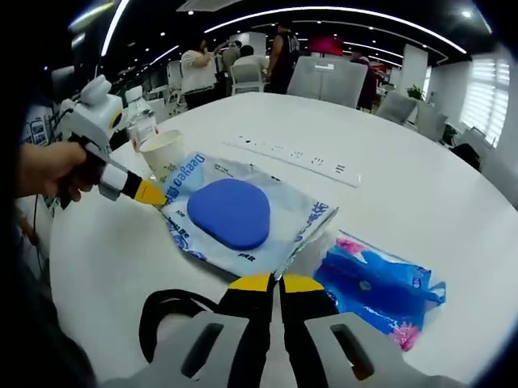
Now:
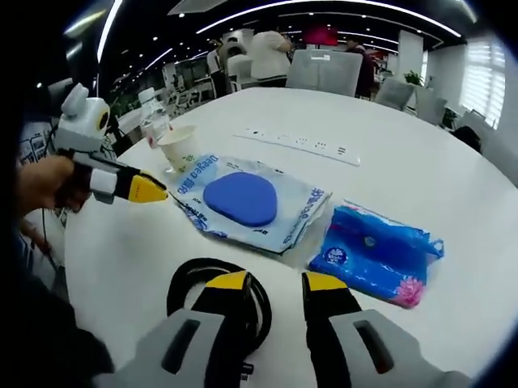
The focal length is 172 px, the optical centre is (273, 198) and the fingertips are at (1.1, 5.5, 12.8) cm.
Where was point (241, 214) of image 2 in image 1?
[226, 233]
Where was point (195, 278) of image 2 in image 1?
[167, 309]
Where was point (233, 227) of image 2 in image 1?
[215, 249]
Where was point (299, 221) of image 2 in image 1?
[293, 244]
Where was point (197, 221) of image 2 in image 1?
[178, 238]
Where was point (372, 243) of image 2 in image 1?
[368, 288]
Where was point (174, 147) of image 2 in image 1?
[157, 154]
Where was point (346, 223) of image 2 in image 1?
[340, 266]
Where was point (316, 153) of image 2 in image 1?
[312, 170]
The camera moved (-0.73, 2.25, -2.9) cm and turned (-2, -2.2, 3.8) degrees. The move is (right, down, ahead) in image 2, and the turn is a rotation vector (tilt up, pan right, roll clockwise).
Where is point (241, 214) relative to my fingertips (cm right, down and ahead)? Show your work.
Match in image 1: (226, 233)
Lens distortion: too large to triangulate
Depth ≈ 20.6 cm
Right of the camera = (x − centre x) × depth / focal length = (241 − 273) × 20.6 / 172 = -3.8 cm
Down from the camera = (y − centre y) × depth / focal length = (214 − 198) × 20.6 / 172 = 1.9 cm
Offset = (right, down, depth) − fingertips = (-3.8, 1.9, 20.6) − (1.1, 5.5, 12.8) = (-4.9, -3.6, 7.8) cm
If I closed now, would that point be between the fingertips? no
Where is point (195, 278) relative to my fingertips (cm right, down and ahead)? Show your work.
Match in image 1: (167, 309)
Lens distortion: too large to triangulate
Depth ≈ 15.5 cm
Right of the camera ≈ -8.3 cm
Down from the camera ≈ 8.5 cm
Offset = (right, down, depth) − fingertips = (-8.3, 8.5, 15.5) − (1.1, 5.5, 12.8) = (-9.4, 3.0, 2.7) cm
If I closed now, would that point be between the fingertips? no
